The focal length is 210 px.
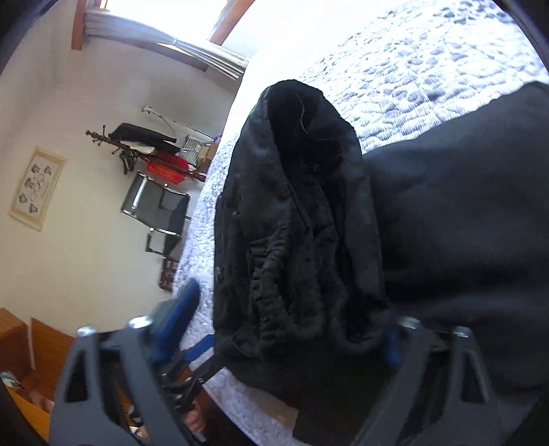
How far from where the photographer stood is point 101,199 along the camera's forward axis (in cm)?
170.2

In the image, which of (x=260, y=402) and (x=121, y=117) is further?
(x=121, y=117)

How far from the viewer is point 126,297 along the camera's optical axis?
1777 mm

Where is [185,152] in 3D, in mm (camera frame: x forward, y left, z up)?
(2339, 1130, 902)

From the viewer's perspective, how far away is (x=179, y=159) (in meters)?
2.159

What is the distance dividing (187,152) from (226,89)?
918 mm

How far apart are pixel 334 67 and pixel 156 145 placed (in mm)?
2081

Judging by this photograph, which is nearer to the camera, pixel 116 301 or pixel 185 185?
pixel 116 301

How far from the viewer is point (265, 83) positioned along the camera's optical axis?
754mm

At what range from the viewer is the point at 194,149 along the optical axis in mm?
2435

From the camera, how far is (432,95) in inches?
5.90

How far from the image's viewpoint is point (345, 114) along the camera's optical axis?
0.906 ft

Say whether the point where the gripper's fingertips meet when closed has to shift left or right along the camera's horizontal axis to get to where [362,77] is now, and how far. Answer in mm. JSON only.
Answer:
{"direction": "right", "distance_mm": 146}

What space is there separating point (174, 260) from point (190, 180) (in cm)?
99.1

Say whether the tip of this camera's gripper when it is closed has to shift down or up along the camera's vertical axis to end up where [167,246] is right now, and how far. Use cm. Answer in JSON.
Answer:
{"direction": "down", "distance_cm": 17.3}

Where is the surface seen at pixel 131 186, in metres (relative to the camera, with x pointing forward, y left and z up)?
(1.470, 1.228, 0.329)

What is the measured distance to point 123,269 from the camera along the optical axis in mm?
1813

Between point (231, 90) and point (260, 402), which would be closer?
point (260, 402)

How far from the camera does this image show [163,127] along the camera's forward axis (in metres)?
2.242

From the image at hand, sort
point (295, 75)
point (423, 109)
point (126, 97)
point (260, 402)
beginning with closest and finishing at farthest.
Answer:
1. point (423, 109)
2. point (260, 402)
3. point (295, 75)
4. point (126, 97)

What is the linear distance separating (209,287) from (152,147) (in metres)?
2.014

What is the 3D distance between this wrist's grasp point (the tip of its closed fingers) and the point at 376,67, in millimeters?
361

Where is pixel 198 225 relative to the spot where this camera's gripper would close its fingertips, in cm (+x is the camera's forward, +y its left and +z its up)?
(61.2, 28.8, 3.3)

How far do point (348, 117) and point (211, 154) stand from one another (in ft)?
8.293

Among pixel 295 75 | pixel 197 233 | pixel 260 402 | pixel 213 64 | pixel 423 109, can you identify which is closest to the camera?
pixel 423 109

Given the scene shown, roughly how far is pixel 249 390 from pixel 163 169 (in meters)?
2.370

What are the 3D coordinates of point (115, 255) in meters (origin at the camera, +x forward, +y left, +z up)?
(1.774, 1.734, -0.324)
